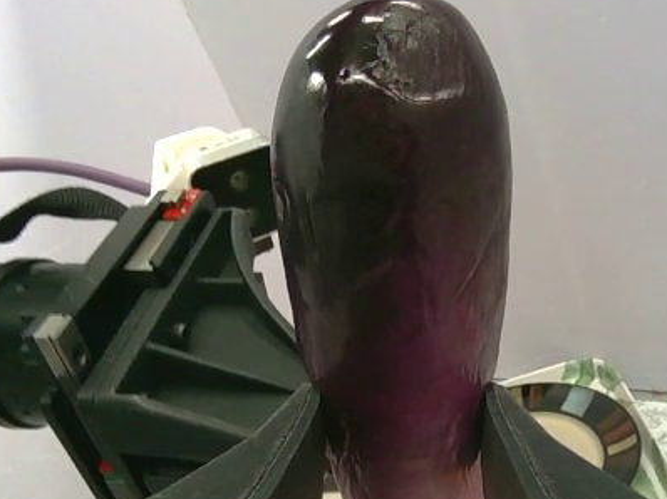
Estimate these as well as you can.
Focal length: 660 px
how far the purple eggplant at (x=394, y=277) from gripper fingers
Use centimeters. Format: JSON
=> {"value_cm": 4.7}
